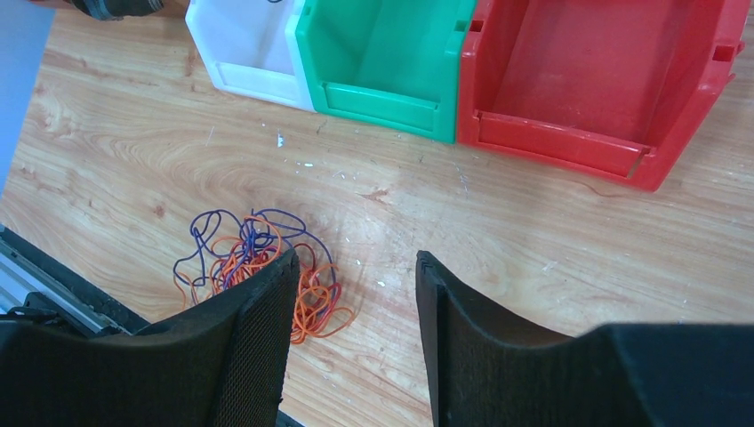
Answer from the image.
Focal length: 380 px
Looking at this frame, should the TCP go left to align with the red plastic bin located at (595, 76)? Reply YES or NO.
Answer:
NO
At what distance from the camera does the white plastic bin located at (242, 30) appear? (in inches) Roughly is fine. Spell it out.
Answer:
fourteen inches
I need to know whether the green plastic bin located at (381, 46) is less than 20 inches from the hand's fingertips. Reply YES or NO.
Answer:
YES
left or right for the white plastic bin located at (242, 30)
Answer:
left
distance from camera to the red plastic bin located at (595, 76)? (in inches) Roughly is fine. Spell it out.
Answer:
ten inches
